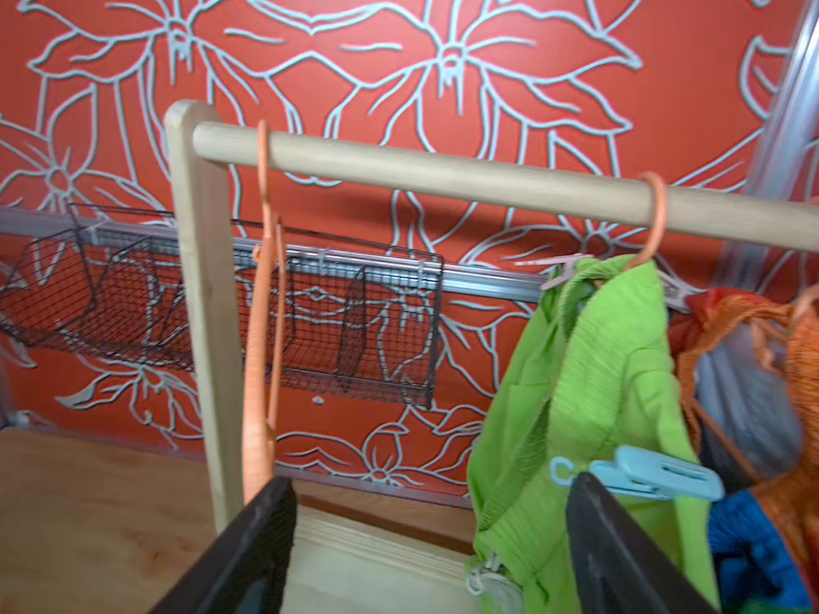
> Give me the range from the camera to the blue clothespin at (x=648, y=474). [centimetres] Roughly is fine. Don't use digits.
eighteen centimetres
> In the photo, does the blue clothespin at (x=648, y=474) appear to the left of the hand?
no
